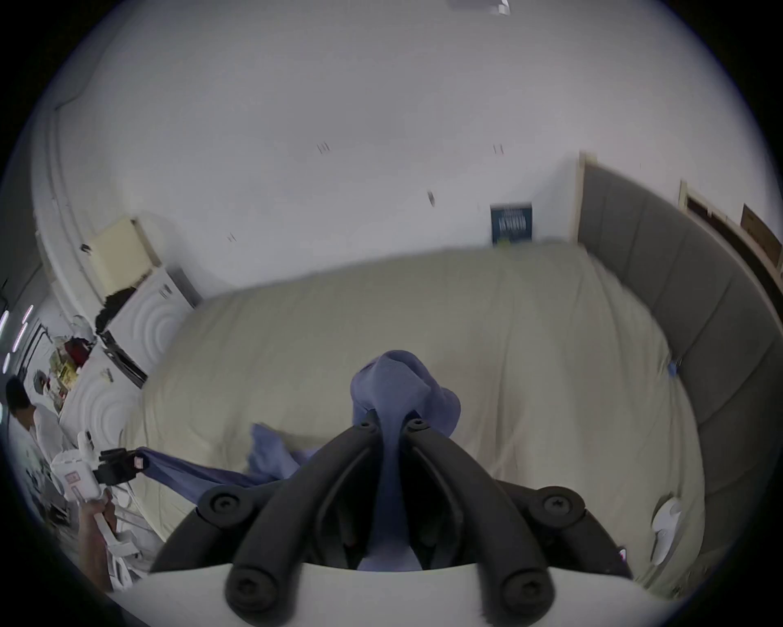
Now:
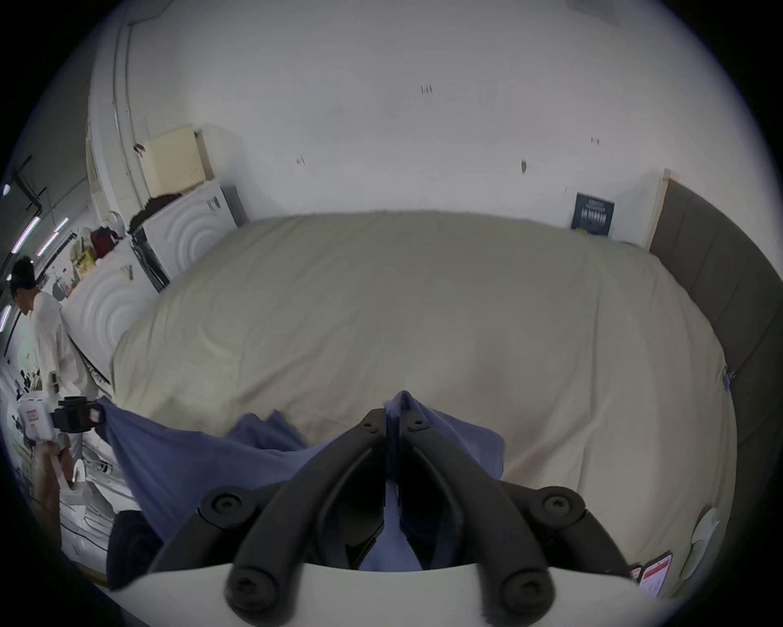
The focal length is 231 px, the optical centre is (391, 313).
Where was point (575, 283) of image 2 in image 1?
[486, 317]
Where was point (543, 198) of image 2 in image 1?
[458, 223]
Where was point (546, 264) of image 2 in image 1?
[458, 303]
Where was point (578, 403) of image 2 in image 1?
[483, 440]
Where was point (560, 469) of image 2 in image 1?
hidden
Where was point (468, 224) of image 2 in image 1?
[387, 274]
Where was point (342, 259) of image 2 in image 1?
[284, 340]
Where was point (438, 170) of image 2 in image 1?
[353, 224]
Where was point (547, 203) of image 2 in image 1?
[462, 226]
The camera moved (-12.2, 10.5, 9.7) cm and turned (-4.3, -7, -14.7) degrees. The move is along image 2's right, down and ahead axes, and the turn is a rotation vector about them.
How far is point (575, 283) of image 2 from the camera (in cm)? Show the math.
Same point in image 1: (486, 317)
Lens distortion: too large to triangulate
Estimated depth ≈ 40.8 cm
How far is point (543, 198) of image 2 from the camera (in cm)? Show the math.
Same point in image 1: (458, 223)
Lens distortion: too large to triangulate
Estimated depth ≈ 67.5 cm
